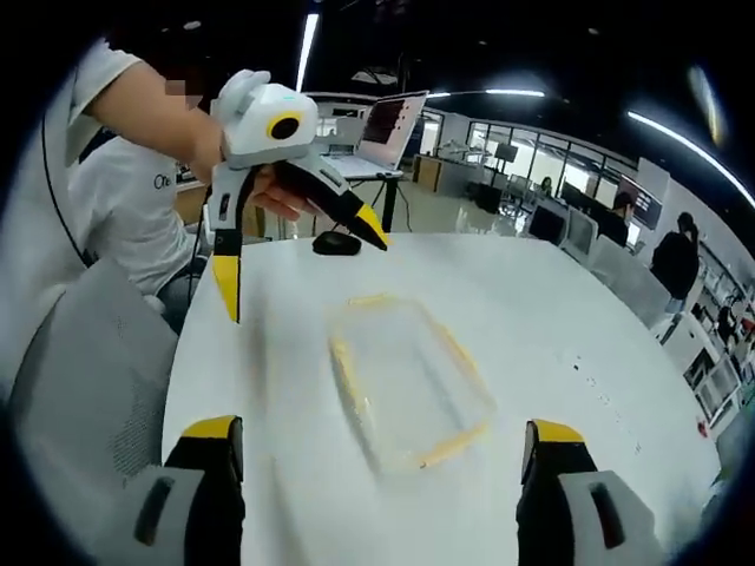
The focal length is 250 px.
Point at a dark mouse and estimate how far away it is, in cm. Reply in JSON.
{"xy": [332, 242], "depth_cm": 49.1}
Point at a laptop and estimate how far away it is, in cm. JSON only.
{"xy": [392, 120], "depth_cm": 58.6}
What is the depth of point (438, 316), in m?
0.38
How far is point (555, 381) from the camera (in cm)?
29.1
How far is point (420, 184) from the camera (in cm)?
474.6
